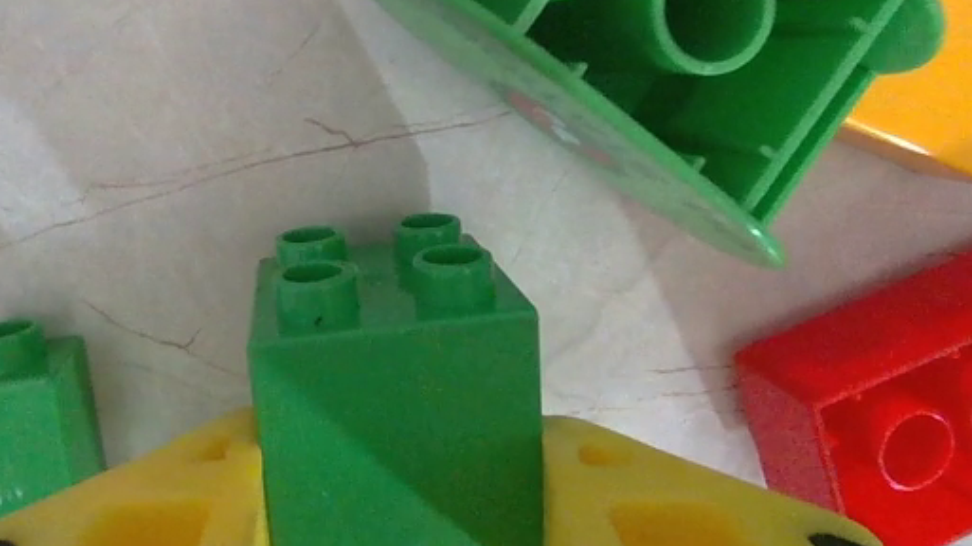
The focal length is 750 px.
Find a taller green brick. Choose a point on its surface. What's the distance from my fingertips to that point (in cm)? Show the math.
Where the fingertips would meet: pixel (408, 460), depth ≈ 9.3 cm
Taller green brick: pixel (395, 355), depth ≈ 7.5 cm
Forward = object depth - fingertip depth = 7.5 - 9.3 = -1.8 cm
Right of the fingertips ≈ -0.1 cm
Down from the fingertips ≈ -1.7 cm
Total distance = sqrt(forward^2 + right^2 + down^2) = sqrt((-1.8)^2 + (-0.1)^2 + (-1.7)^2) = 2.5 cm
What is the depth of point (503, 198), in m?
0.115
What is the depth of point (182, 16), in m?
0.104
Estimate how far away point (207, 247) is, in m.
0.109
